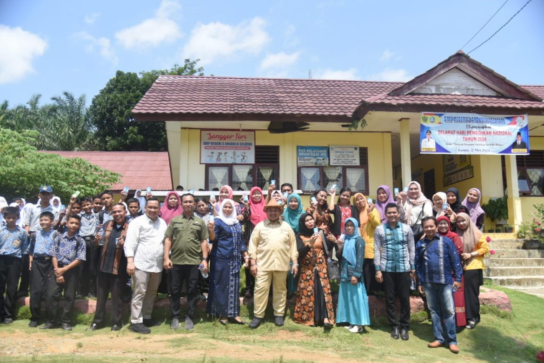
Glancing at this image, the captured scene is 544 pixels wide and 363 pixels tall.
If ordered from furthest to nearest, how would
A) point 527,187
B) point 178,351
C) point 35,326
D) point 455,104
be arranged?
point 527,187, point 455,104, point 35,326, point 178,351

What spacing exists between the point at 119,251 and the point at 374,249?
11.1ft

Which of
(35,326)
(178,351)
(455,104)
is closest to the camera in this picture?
(178,351)

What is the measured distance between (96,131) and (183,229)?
23302 millimetres

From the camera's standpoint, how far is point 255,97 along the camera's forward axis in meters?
10.8

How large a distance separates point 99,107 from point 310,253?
23703 millimetres

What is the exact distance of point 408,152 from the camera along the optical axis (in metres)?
10.1

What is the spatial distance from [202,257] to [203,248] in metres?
0.14

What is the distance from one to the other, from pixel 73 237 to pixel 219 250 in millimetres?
2011

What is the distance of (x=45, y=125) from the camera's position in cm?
2552

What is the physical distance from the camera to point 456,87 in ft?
33.4

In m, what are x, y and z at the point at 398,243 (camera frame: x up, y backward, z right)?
(-0.80, -5.42, 1.64)

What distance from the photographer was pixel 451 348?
16.5 feet

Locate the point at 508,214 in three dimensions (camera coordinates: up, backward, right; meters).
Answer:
(-0.81, -10.17, 5.75)

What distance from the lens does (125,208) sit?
5.90 m

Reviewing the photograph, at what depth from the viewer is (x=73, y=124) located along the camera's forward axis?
2583 cm

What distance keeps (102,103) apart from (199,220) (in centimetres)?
2269

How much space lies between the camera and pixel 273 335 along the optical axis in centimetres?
527

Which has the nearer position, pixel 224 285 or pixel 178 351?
pixel 178 351

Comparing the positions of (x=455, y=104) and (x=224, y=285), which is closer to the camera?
(x=224, y=285)

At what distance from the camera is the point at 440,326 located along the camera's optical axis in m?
5.19

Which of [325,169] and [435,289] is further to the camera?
[325,169]

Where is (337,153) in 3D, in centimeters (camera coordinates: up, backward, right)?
(69, -1047, 164)
